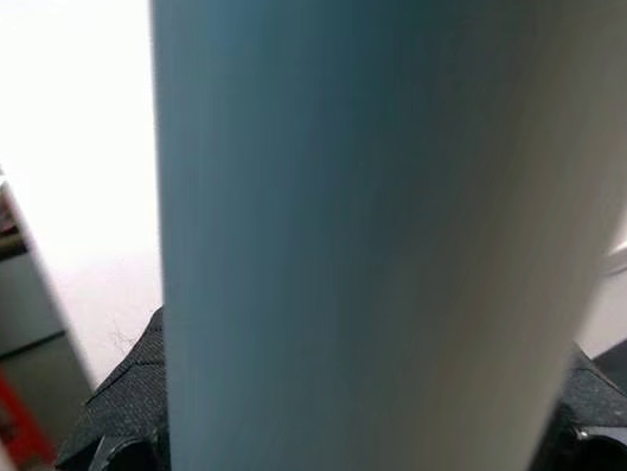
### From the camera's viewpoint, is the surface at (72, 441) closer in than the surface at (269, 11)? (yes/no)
no

